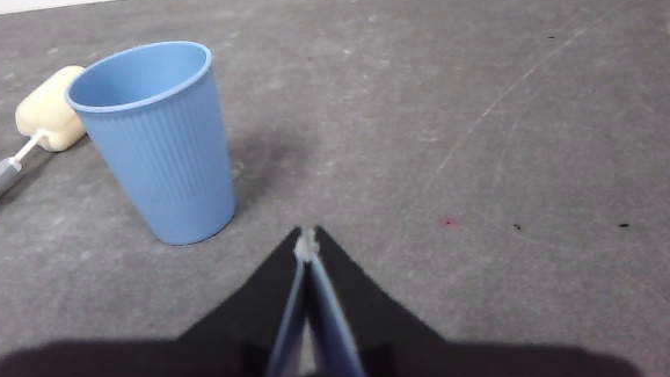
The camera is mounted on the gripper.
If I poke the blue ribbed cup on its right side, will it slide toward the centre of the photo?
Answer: No
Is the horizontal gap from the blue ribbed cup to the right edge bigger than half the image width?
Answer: Yes
